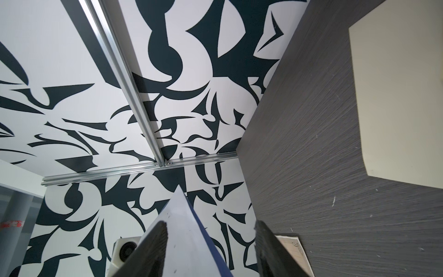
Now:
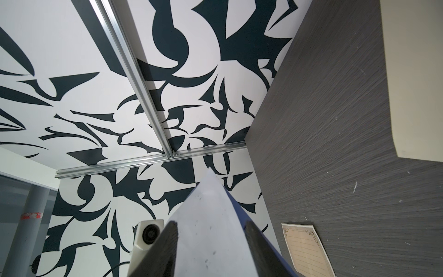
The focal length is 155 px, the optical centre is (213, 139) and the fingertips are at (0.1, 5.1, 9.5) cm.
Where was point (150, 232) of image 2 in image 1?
[127, 249]
